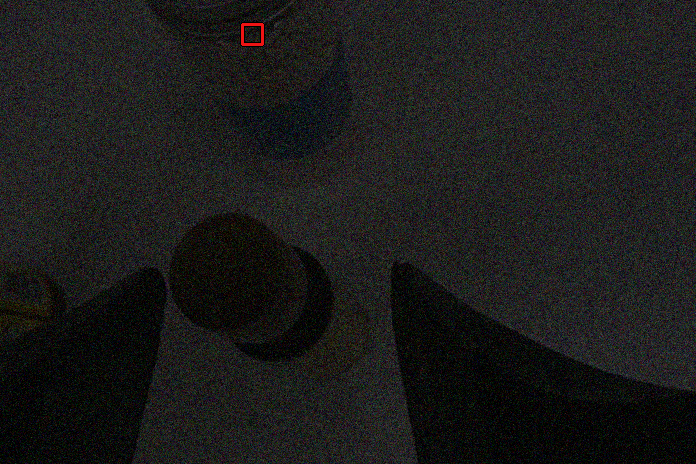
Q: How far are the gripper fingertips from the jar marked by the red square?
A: ~0.073 m.
